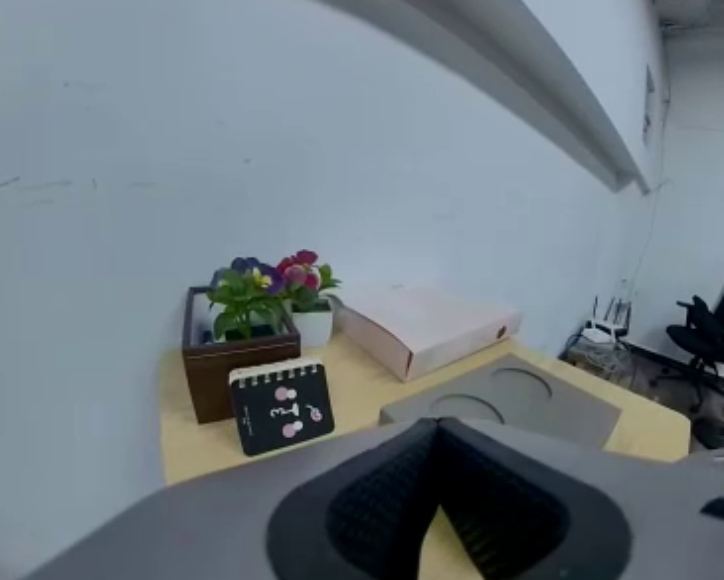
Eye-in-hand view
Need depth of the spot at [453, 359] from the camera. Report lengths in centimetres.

46.0 cm

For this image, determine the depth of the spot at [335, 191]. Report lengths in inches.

21.0 in

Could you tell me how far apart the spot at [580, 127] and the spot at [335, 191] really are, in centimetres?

119.2 cm

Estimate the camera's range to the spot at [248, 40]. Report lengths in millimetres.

376 mm

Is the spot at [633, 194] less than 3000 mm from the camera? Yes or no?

yes

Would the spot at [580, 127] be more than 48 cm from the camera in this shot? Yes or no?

yes

